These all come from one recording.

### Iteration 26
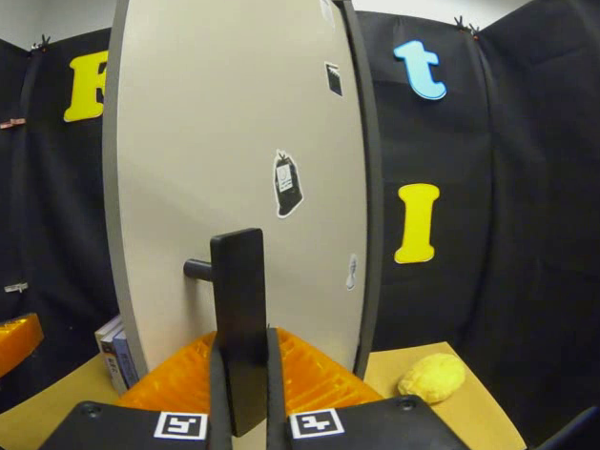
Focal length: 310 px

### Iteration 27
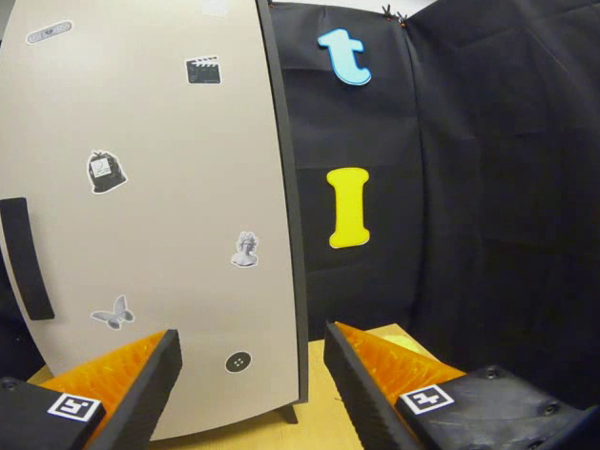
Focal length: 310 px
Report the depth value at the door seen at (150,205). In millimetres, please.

Around 257 mm.

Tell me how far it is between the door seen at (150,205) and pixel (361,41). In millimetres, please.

Around 948 mm.

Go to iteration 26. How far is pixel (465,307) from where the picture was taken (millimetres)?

I'd say 930 mm.

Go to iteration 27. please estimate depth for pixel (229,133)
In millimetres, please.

About 295 mm from the camera.

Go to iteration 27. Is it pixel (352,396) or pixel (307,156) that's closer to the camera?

Pixel (352,396), by the look of it.

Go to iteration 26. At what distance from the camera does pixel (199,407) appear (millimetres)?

I'd estimate 74 mm.

